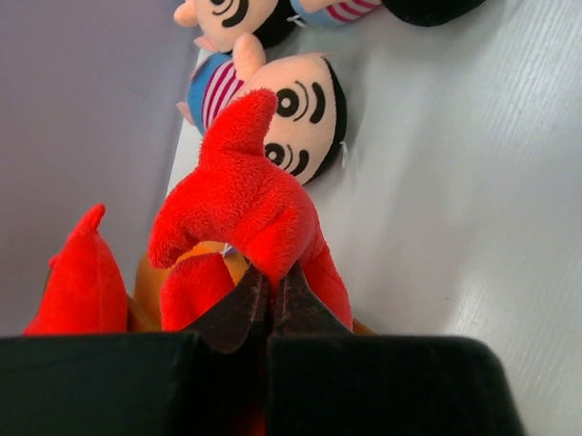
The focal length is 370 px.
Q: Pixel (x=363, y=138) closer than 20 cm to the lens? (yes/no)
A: no
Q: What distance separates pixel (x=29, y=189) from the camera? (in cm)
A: ~35.9 cm
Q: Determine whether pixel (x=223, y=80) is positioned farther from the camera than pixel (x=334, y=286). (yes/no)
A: yes
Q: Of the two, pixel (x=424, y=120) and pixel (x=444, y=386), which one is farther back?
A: pixel (x=424, y=120)
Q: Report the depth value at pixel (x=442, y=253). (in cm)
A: ~31.4 cm
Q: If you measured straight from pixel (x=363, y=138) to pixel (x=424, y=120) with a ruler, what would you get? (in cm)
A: ~5.6 cm
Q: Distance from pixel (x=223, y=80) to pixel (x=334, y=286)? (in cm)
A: ~25.6 cm
